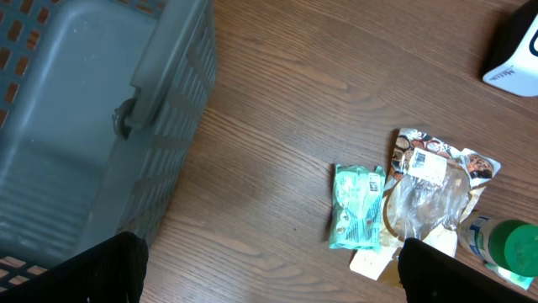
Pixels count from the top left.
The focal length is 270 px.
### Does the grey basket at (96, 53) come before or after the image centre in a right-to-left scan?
after

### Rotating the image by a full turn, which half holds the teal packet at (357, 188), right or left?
right

